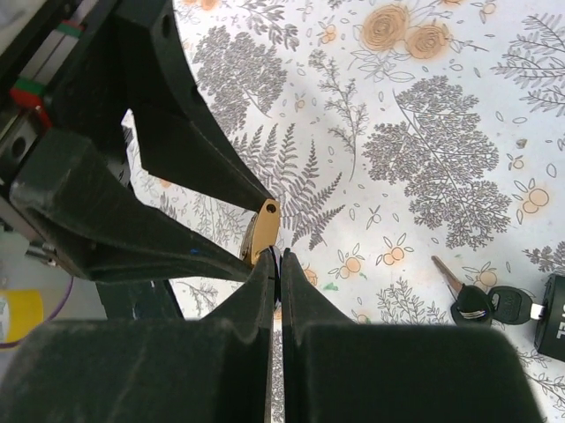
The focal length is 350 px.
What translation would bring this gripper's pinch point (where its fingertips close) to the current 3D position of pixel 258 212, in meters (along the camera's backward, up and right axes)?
(-0.039, 0.021, -0.012)

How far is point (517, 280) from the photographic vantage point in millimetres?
217

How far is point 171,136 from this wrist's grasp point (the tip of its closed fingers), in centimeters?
7.2

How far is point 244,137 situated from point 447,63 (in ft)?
0.640

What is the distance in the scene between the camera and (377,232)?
271 millimetres

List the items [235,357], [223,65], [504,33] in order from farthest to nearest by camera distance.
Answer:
[223,65] > [504,33] > [235,357]

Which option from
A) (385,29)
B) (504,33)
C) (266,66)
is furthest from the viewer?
(266,66)

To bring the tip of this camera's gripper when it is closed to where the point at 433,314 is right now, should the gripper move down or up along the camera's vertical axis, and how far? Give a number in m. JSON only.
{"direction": "down", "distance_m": 0.050}

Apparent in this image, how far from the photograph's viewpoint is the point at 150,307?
16.31 inches

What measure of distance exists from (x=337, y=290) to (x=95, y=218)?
0.217 meters

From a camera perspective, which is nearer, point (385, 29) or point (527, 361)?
point (527, 361)

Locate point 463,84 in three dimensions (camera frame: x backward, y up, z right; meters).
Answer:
(-0.248, 0.095, 0.130)

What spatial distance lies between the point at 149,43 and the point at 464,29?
23.8cm

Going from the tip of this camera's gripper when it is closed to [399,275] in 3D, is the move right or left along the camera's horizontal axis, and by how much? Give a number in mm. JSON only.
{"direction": "right", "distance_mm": 88}

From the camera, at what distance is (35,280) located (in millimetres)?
595

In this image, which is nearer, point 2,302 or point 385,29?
point 385,29

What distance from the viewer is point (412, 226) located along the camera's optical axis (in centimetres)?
25.6

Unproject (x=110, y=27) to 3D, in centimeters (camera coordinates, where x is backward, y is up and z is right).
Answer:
(-10.9, 6.0, -5.5)

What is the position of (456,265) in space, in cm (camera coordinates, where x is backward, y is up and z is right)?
(-23.7, -3.5, 12.0)

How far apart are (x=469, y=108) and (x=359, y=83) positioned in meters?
0.091

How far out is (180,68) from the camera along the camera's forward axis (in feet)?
0.443

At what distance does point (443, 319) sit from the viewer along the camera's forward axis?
23.8cm

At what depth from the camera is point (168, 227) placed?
0.132 metres

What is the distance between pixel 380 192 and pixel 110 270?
0.198 m

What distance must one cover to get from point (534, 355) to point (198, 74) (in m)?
0.412

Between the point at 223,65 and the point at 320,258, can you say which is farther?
the point at 223,65

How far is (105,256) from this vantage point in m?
0.147
